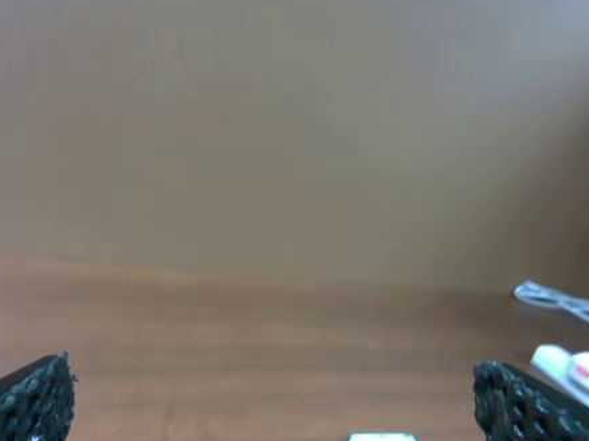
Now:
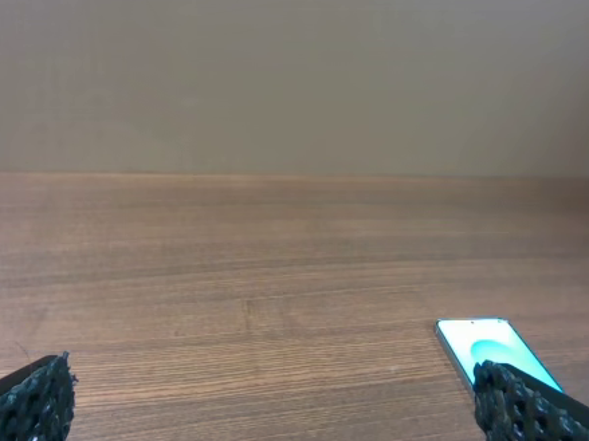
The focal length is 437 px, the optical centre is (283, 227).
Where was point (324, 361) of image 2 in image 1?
out of view
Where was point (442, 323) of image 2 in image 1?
[353, 438]
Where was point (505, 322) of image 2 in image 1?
[411, 438]
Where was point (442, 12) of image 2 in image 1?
[367, 145]
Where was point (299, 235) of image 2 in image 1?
[225, 338]
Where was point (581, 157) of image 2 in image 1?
[483, 275]
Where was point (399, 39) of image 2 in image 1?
[330, 163]
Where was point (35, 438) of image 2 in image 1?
on the gripper
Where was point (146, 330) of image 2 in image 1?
hidden
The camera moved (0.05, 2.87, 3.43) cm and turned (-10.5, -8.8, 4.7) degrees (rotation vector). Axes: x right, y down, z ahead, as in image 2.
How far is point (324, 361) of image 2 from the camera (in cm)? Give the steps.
Match in image 1: out of view, so can't triangulate
Depth ≈ 33.6 cm
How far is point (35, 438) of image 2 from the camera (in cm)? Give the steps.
Match in image 1: it moves with the camera, so can't triangulate
Depth ≈ 8.3 cm
